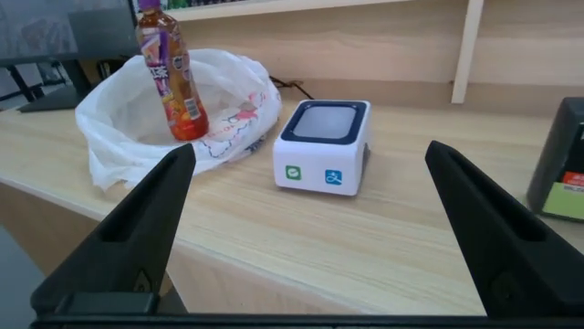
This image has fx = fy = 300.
**Question:** camera to the spot at (127, 73) distance pls
[centimetres] Round it.
**Answer:** 50cm

**Question:** What depth would a depth sensor at the camera report for the spot at (335, 87)? [centimetres] Round it.
**Answer:** 65cm

**Question:** How far away from the viewer does the spot at (144, 245) sit? [centimetres] Round it.
**Answer:** 8cm

**Question:** i need the depth for the spot at (59, 132)
[centimetres] Round it.
**Answer:** 63cm

**Question:** Now find how far the spot at (144, 245) is from the spot at (59, 132). [centimetres] Round it.
**Answer:** 72cm

**Question:** Now find how far the spot at (335, 87) is from the spot at (81, 187). [centimetres] Round it.
**Answer:** 50cm

